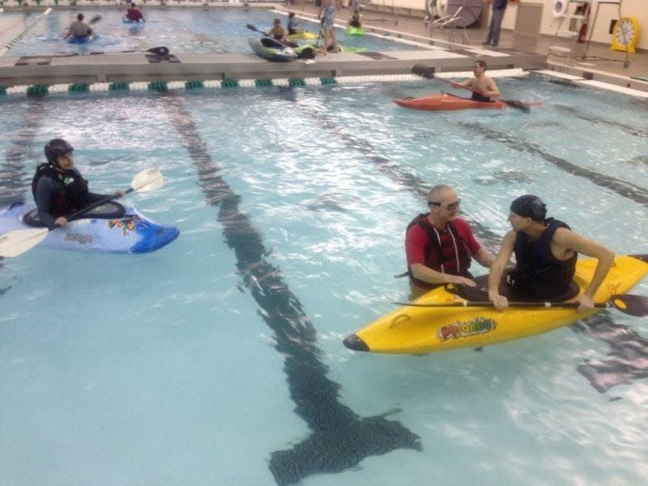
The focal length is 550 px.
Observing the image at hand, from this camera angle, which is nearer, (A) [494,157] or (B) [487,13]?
(A) [494,157]

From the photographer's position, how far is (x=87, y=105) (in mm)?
10055

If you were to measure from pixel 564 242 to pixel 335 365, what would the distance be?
168 centimetres

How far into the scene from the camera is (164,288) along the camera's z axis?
4.75m

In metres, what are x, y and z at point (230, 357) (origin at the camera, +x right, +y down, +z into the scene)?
(-0.66, 0.81, 3.92)

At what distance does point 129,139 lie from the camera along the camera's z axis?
8.33m

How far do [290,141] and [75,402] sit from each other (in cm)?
574

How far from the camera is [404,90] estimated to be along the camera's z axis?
474 inches

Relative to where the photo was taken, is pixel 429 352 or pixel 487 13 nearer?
pixel 429 352

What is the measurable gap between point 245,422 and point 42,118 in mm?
7898

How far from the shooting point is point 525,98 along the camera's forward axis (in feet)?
38.1

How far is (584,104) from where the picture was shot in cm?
1105

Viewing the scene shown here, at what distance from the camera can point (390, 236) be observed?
5.68 meters

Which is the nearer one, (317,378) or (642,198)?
(317,378)

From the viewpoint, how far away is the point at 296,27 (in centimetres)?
2075

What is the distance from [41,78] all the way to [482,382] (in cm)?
1063

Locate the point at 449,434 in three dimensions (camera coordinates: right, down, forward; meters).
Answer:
(0.74, 1.13, 3.27)

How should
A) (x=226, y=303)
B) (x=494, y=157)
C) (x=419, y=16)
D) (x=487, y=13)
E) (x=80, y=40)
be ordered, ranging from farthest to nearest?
(x=419, y=16), (x=487, y=13), (x=80, y=40), (x=494, y=157), (x=226, y=303)

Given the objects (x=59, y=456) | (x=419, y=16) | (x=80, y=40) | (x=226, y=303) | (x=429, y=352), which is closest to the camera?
(x=59, y=456)

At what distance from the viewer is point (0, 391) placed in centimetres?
351

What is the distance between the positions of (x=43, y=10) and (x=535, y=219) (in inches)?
1060

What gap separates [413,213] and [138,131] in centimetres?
488

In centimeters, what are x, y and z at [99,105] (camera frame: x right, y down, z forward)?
(-410, -250, 1009)
